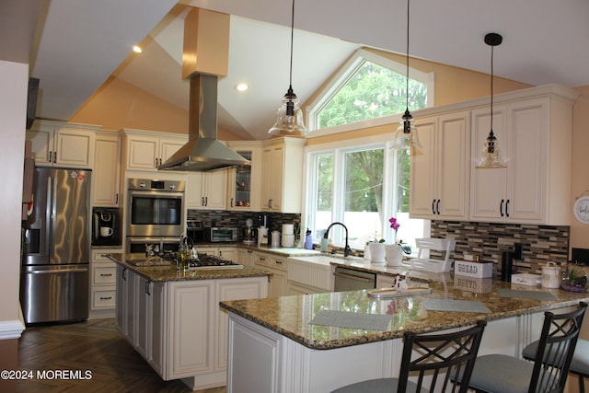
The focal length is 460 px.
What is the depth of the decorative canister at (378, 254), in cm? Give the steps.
Edges: (377, 242), (377, 263)
True span ≈ 20.8 cm
Span in the image = 263 - 242 = 21 px
Distance from the camera = focal length * true span / span in the image = 460 * 20.8 / 21 = 455.6 cm
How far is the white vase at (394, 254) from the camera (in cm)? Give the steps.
Edges: (394, 244), (394, 266)
True span ≈ 21.4 cm
Span in the image = 266 - 244 = 22 px
Distance from the camera = focal length * true span / span in the image = 460 * 21.4 / 22 = 447.5 cm
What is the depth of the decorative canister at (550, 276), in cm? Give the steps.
Edges: (550, 261), (550, 288)
True span ≈ 19.1 cm
Span in the image = 288 - 261 = 27 px
Distance from the camera = focal length * true span / span in the image = 460 * 19.1 / 27 = 325.4 cm
